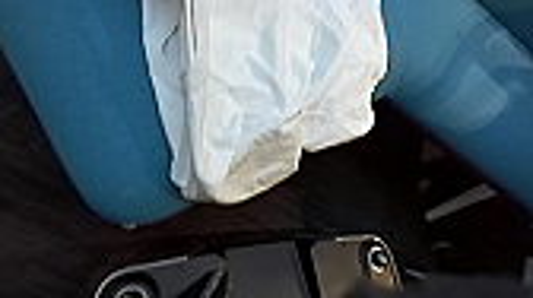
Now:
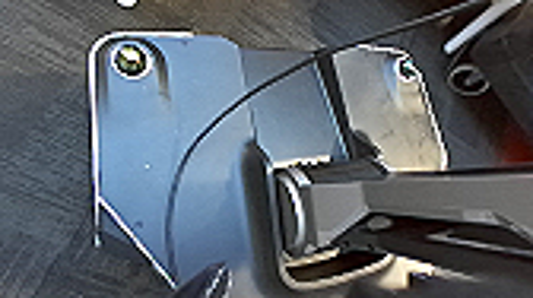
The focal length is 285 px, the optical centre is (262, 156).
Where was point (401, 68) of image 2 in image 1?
[373, 257]
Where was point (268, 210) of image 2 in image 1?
out of view
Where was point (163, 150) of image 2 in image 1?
out of view
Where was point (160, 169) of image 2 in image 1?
out of view
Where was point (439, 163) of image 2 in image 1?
out of view
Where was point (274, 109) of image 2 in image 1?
out of view
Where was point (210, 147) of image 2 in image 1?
out of view
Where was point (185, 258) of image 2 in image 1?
out of view
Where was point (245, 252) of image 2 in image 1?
out of view
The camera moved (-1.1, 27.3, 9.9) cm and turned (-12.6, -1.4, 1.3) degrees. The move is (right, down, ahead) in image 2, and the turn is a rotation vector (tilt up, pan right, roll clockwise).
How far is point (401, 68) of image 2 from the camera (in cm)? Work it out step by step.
In image 1: (373, 257)
Lens distortion: small
With the camera's turn undone = (373, 257) rotated by (12.6, 1.4, -1.3) degrees = (377, 189)
Shift in y = 189 − 68 = 121 px
Pixels from centre = 189 − 156 = 33 px
Depth = (focal length × move down − pixels from centre × move ahead) / shift = (285 × 27.3 − 33 × 9.9) / 121 = (7780.5 − 326.7) / 121 = 7453.8 / 121 = 61.6 cm
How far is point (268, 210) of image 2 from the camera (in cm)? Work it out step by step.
In image 1: out of view, so can't triangulate
Estimated depth ≈ 40.7 cm
